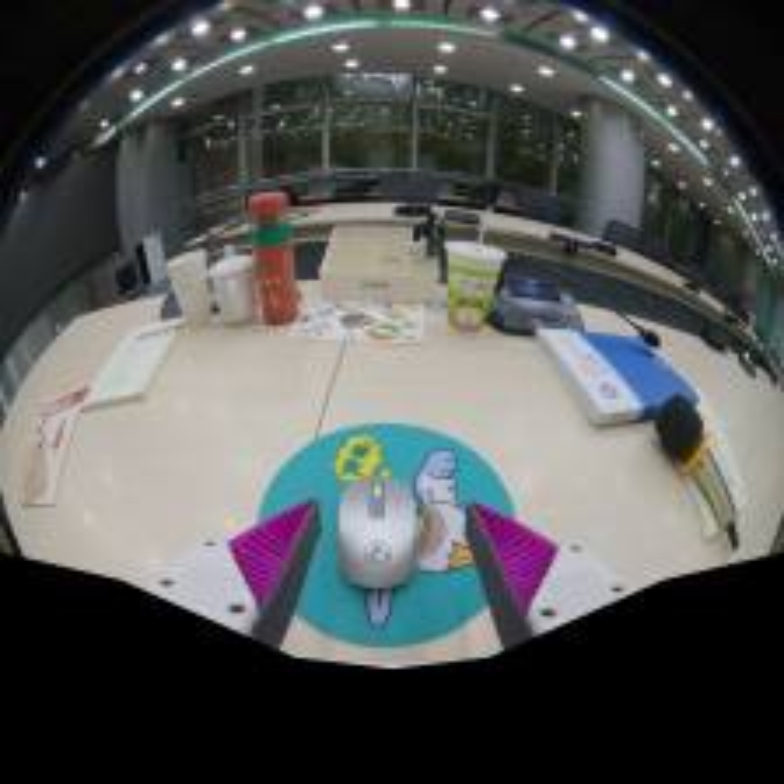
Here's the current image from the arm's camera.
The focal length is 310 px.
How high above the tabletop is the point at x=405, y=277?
About 5.0 cm.
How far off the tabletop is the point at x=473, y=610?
About 0.0 cm.
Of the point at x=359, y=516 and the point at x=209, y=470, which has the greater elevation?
The point at x=359, y=516.
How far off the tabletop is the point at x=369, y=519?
About 3.8 cm.
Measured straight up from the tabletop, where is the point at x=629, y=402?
About 2.9 cm.
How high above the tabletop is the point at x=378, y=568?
About 3.4 cm.
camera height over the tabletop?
About 24.0 cm.
